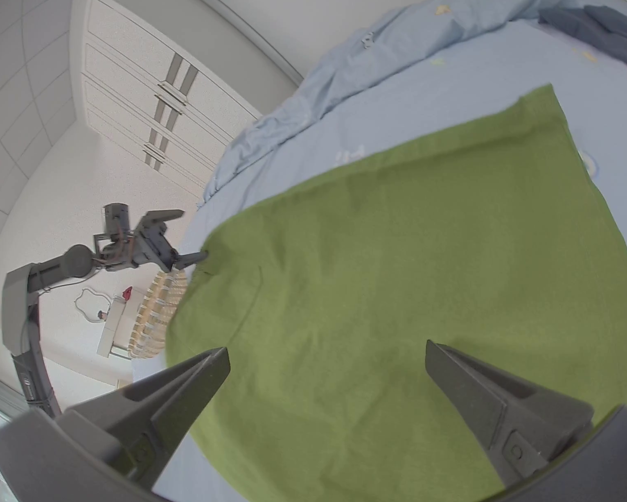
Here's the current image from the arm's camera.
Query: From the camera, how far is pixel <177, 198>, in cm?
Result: 231.8 centimeters or so.
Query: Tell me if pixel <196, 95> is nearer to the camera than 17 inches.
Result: No
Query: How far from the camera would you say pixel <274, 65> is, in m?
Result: Estimated at 1.162 meters.
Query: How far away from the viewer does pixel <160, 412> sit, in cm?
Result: It's 4.4 centimeters away.
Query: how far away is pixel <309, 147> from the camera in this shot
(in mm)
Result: The camera is 377 millimeters from pixel <309, 147>.
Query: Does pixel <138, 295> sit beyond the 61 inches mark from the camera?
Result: Yes
